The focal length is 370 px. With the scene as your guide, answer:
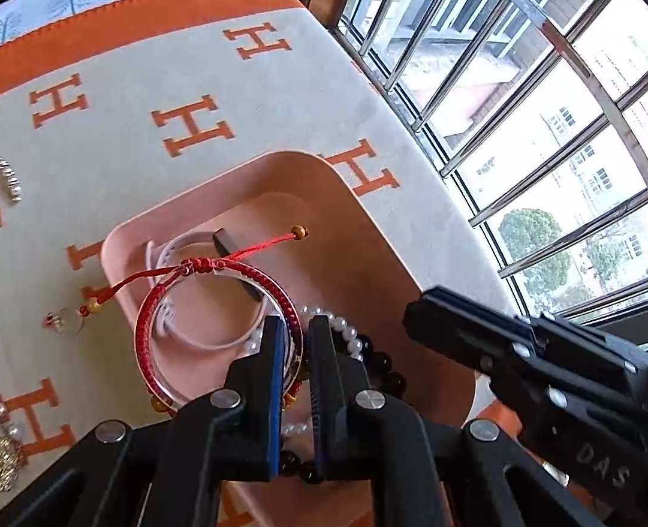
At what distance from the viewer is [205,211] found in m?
0.195

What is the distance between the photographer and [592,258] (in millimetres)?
480

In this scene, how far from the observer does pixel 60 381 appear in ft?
0.529

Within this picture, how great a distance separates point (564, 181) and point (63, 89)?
0.645 m

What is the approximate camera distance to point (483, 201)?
671 mm

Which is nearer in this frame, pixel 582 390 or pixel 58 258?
pixel 582 390

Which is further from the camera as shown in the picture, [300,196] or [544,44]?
[544,44]

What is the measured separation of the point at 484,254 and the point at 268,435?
0.236 meters

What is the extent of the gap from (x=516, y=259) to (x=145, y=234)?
66.0cm

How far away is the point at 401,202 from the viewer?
0.256 meters

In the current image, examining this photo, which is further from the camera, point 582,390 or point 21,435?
point 21,435

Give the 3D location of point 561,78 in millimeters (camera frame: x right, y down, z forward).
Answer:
(357, -257, 405)

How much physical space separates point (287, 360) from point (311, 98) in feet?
0.699

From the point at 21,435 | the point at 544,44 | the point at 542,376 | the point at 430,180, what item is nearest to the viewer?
the point at 542,376

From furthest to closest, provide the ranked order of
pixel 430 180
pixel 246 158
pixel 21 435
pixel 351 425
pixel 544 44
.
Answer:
pixel 544 44, pixel 430 180, pixel 246 158, pixel 21 435, pixel 351 425

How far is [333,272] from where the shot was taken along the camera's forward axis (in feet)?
0.730

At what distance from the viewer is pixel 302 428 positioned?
7.20 inches

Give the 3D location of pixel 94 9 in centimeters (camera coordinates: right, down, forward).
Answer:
(-21.6, -24.2, 23.8)

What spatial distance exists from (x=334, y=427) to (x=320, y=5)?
918 millimetres

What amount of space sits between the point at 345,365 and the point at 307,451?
11.6 centimetres

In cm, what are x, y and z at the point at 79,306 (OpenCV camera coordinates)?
(-13.9, 2.8, 17.7)

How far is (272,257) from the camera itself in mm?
215

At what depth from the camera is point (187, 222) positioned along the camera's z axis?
19.1 cm
